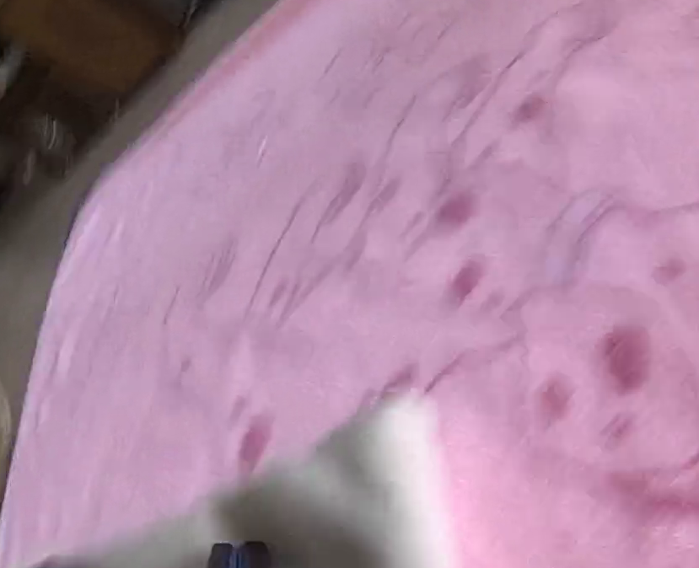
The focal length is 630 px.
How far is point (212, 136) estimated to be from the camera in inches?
14.72

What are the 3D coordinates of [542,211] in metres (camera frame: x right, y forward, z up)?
(0.058, 0.182, 0.023)

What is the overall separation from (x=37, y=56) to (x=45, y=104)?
0.226 metres

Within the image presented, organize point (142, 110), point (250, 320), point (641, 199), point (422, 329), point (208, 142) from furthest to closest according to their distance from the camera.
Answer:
point (142, 110) → point (208, 142) → point (250, 320) → point (422, 329) → point (641, 199)

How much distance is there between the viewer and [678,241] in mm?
147

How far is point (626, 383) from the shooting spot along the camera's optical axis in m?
0.135

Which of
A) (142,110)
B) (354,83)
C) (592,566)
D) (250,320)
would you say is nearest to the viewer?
(592,566)

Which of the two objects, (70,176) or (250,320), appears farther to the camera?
(70,176)

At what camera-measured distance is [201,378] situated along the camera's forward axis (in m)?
0.252

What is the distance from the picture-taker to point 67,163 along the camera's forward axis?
7.582ft

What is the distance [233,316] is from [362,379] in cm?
8.7

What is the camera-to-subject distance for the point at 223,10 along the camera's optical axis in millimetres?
1945

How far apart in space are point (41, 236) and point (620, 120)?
232.5cm

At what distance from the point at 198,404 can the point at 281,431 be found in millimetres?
56

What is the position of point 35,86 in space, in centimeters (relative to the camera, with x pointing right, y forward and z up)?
(-109.7, 202.8, 77.6)

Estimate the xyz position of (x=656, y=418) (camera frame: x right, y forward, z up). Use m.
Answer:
(0.069, 0.126, -0.026)

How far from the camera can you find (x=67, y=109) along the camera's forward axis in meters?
2.117

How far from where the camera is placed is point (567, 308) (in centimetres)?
15.7

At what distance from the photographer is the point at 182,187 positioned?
36.5 centimetres

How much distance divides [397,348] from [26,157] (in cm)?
250.5

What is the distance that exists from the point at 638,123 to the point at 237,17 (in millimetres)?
1855

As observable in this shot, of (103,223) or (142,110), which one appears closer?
(103,223)
